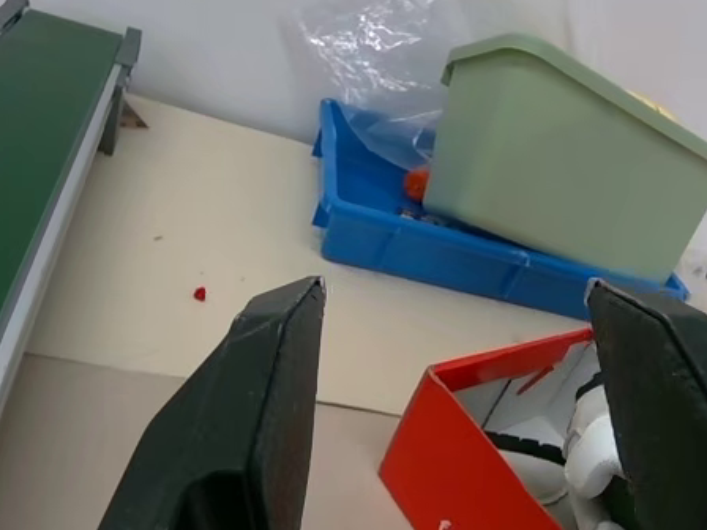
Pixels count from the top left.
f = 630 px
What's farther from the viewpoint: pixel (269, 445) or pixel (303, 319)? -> Pixel (303, 319)
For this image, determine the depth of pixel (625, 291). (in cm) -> 8.8 cm
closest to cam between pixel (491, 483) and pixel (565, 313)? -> Pixel (491, 483)
